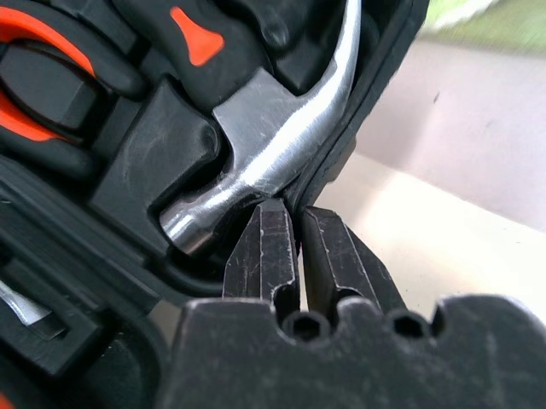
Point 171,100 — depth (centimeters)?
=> The camera is 9.7 centimeters from point 171,100.
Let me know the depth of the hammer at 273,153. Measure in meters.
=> The depth is 0.096 meters.
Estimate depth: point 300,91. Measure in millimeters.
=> I'd estimate 95 millimeters.
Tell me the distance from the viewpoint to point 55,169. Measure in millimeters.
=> Approximately 104 millimeters.
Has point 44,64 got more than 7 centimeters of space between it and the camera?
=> yes
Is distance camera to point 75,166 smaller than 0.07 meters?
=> no
